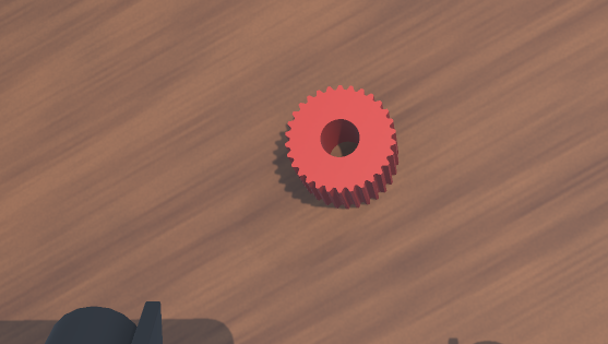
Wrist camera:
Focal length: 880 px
The direct distance between the spot at pixel 382,308 and the gear seen at 333,129 works out to 2 in.
In this image, the depth of the spot at pixel 109,64 is roughly 9 in.
As far as I can tell, the gear seen at 333,129 is 8 in from the camera.
The spot at pixel 382,308 is at a depth of 8 in.
The camera sees the spot at pixel 338,178 at a depth of 8 in.
In the real scene, the spot at pixel 271,328 and the spot at pixel 128,73 are separated by 3 in, point to point.
The straight-line distance between the spot at pixel 281,339 and the spot at pixel 569,46 is 4 in.
